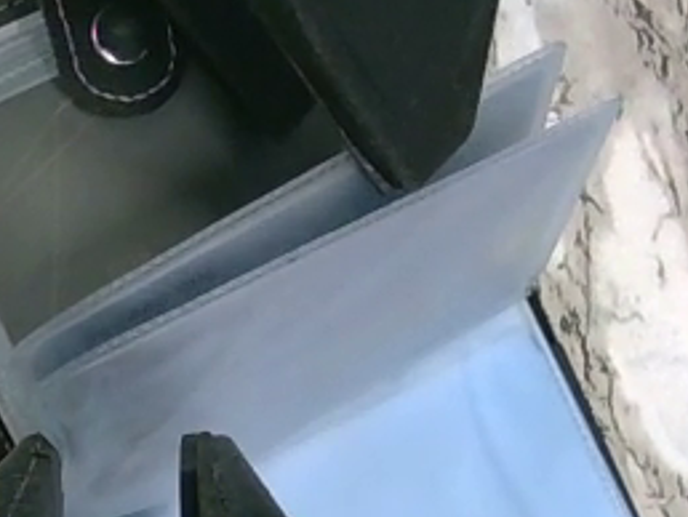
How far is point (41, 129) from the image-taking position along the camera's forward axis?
0.592 feet

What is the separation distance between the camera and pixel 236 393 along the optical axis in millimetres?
164

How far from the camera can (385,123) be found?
12.6cm

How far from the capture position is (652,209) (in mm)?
221

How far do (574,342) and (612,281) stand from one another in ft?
0.048

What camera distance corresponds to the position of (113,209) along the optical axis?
0.184 metres

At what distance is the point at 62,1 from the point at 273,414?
3.09 inches

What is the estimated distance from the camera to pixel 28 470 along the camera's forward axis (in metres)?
0.124

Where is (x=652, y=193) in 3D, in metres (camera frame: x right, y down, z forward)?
(0.060, -0.013, 0.221)

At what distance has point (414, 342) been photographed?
18.8cm

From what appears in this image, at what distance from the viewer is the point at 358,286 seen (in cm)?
15.8

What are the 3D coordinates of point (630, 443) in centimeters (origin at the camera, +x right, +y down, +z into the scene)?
(5.6, 3.7, 21.8)

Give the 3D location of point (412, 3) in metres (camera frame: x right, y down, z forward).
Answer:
(0.007, -0.029, 0.122)

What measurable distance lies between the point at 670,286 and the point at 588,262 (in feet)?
0.062

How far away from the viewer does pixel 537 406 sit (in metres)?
0.209
